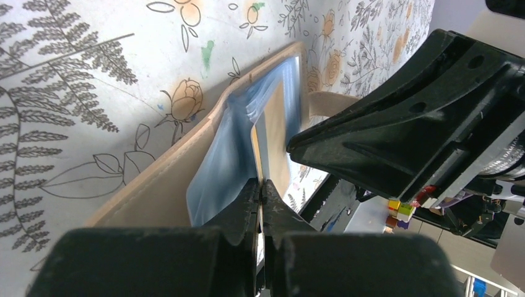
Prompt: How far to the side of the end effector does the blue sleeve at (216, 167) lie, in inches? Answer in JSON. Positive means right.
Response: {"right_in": -0.8}

